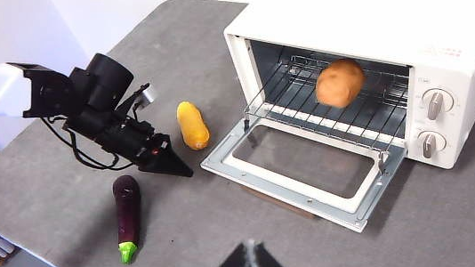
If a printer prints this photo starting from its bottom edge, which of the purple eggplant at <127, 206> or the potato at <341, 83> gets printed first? The purple eggplant.
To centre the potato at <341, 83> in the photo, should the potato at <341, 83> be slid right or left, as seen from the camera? Left.
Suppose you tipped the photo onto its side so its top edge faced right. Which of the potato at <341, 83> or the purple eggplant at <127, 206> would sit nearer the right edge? The potato.
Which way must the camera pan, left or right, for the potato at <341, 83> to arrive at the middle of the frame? Right.
